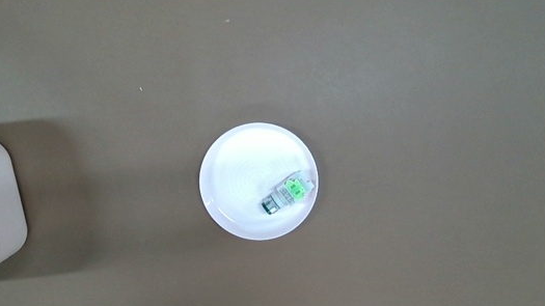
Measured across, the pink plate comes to 19cm.
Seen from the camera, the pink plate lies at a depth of 64cm.
